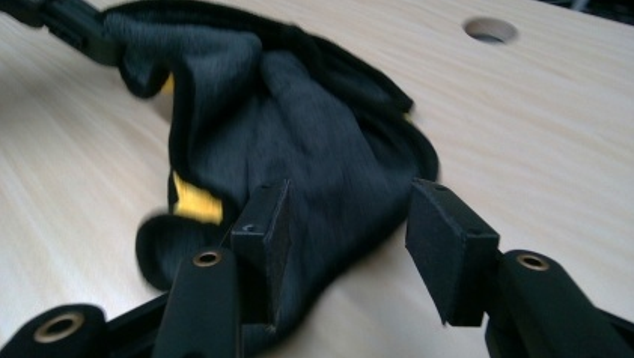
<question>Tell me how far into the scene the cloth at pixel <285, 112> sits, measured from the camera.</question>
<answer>about 8.2 in</answer>
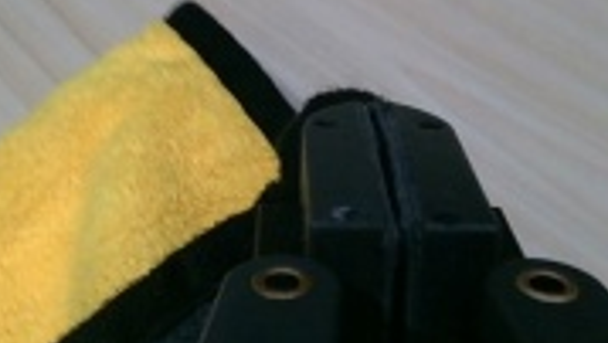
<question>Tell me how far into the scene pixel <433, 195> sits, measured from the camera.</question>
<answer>about 3.4 in</answer>
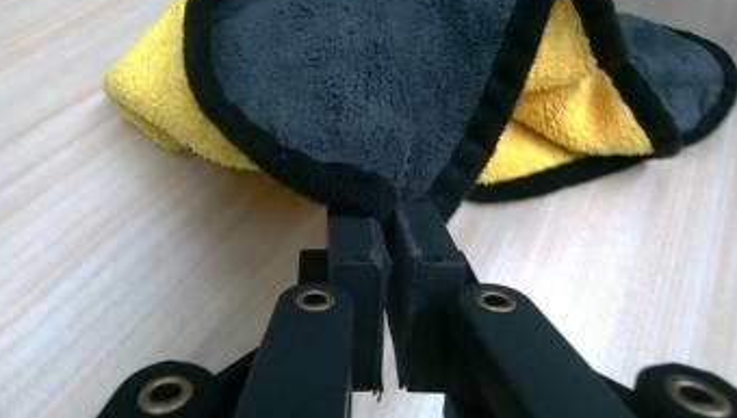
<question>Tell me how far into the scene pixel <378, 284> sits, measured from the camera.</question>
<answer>about 3.1 in</answer>
